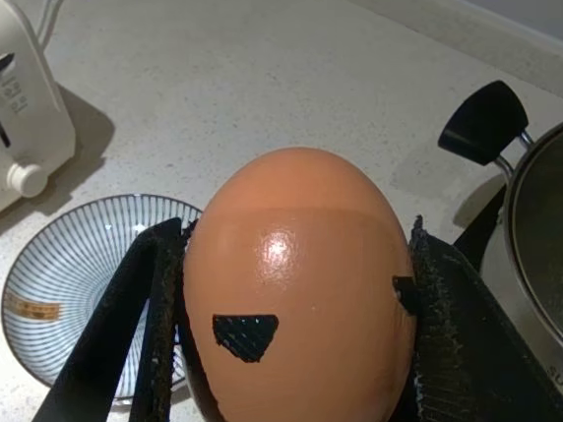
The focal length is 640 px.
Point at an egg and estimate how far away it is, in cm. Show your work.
Position in the image: (299, 328)
Edge pixels: (186, 313), (409, 313)
Apparent span = 409 - 186 = 223 px
Real span ≈ 3.5 cm
Distance = focal length * real span / apparent span = 640 * 3.5 / 223 = 10.0 cm
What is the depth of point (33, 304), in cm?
48.9
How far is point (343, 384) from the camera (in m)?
0.095
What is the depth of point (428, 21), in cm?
66.5
